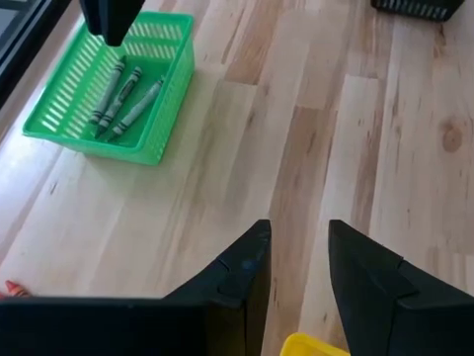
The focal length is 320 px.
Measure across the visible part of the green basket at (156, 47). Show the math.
Actual size ≈ 11.4 cm
Edges: (63, 59), (180, 102)
Apparent size = √((180 - 63)² + (102 - 59)²) = 125 px
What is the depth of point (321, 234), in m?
0.274
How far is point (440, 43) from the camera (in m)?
0.345
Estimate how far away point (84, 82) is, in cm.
31.9
